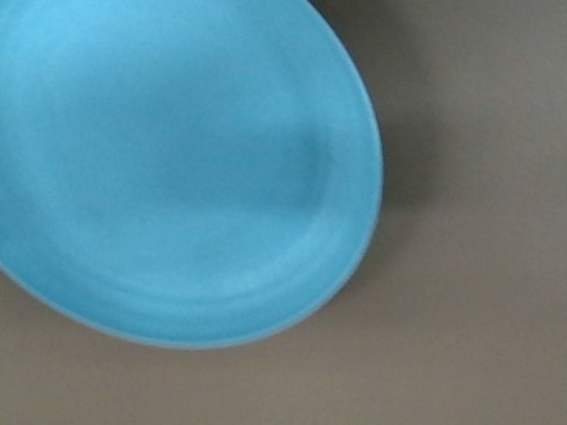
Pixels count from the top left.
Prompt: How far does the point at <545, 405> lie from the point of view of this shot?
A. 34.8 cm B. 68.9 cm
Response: A

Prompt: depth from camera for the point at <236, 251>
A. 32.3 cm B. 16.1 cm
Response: A

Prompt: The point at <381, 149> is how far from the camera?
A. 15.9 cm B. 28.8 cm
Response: B

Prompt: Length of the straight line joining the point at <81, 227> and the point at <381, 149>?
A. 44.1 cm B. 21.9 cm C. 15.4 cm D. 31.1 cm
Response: C

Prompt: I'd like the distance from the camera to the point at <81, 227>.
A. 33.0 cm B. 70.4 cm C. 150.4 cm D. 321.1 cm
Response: A

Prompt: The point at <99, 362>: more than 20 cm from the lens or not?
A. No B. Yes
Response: B

